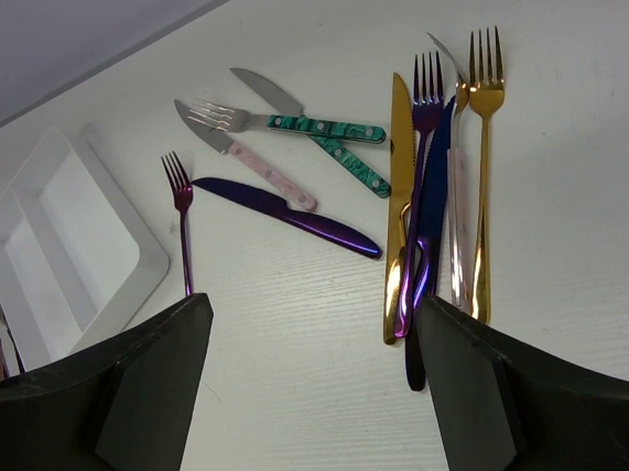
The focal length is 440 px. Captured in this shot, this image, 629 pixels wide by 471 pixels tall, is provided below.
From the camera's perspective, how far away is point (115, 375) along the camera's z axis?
81 millimetres

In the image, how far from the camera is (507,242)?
11.08 inches

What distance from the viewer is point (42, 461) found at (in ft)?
0.198

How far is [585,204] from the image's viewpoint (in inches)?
10.49

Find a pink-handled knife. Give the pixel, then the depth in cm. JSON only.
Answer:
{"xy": [263, 171], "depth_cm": 38.5}

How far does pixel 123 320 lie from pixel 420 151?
0.313 meters

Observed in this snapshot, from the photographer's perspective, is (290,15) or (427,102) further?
(290,15)

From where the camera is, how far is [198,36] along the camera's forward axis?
0.493m

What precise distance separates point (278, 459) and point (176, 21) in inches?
19.92

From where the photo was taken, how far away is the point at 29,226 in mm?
491

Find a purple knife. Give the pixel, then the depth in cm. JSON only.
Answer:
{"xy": [288, 214], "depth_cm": 36.3}

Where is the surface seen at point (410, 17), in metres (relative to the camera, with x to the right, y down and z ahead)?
(0.080, -0.183, 0.364)

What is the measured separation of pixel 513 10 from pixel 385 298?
23.4 centimetres

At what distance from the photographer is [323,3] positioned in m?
0.416

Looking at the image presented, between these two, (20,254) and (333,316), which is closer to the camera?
(333,316)

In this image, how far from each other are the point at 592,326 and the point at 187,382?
233 millimetres

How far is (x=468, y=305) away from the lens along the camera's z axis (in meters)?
0.279

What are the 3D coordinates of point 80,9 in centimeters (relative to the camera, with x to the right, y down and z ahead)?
(-27.8, -27.0, 51.4)

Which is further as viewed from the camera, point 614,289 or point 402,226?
point 402,226
